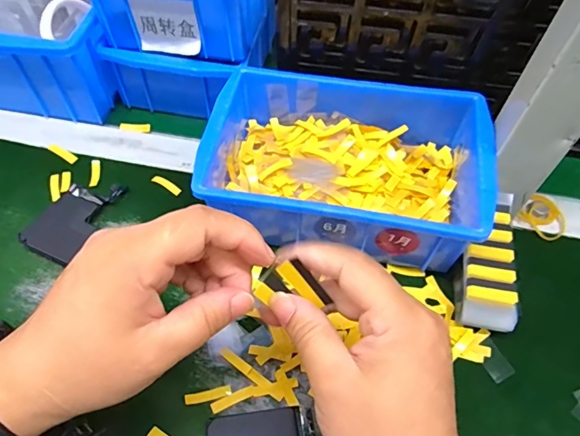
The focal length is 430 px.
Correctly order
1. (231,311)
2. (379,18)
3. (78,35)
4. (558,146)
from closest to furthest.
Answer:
(231,311) < (558,146) < (379,18) < (78,35)

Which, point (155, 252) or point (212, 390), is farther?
point (212, 390)

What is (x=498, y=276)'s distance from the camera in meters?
0.29

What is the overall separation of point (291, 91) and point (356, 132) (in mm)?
64

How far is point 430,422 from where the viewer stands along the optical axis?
0.516 ft

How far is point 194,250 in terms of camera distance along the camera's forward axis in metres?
0.18

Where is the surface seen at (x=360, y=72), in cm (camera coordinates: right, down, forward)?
(5.6, -11.4, 36.7)

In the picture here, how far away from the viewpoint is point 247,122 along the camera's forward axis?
0.39 meters

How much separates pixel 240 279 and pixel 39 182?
0.832 feet

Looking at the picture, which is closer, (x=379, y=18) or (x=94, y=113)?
(x=379, y=18)

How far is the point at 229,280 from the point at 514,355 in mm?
208

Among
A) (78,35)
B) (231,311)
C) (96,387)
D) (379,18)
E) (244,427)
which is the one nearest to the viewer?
(96,387)

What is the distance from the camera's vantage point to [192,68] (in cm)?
37.0

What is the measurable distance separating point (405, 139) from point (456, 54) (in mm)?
72

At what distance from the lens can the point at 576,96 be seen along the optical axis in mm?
265

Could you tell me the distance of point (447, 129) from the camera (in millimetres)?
368

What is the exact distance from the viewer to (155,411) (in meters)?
0.25

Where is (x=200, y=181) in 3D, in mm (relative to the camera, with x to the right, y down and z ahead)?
(-60, -22, 291)

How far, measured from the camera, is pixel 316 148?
14.03 inches

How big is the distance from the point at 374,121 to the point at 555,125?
0.14m

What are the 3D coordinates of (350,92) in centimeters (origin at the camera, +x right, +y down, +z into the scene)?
(4.7, -9.6, 35.7)

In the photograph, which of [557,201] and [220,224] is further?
[557,201]

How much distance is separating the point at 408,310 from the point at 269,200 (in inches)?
5.39
